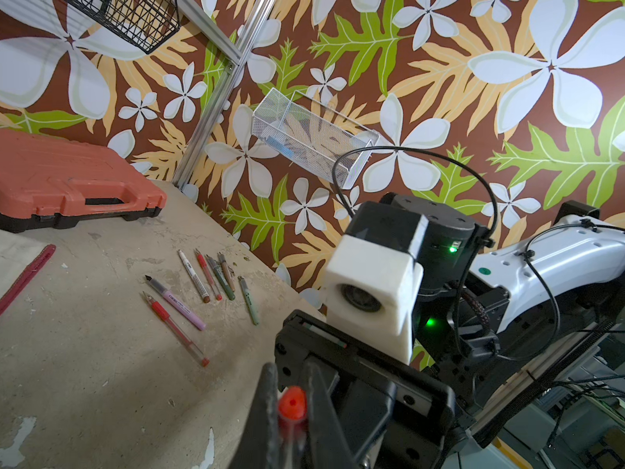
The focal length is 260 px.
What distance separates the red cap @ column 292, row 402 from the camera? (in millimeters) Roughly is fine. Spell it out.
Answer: Seventy-four millimetres.
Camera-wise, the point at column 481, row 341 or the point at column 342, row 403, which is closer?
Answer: The point at column 342, row 403.
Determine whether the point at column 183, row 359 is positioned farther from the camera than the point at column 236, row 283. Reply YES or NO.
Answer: NO.
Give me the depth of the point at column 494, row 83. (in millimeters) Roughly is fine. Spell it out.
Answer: Six hundred millimetres.
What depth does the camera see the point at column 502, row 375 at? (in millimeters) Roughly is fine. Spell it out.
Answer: Three hundred sixty-seven millimetres.
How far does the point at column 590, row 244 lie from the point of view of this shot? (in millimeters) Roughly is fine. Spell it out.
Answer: Three hundred twenty-three millimetres.
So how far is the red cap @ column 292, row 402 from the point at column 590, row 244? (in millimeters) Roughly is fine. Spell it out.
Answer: Four hundred one millimetres.
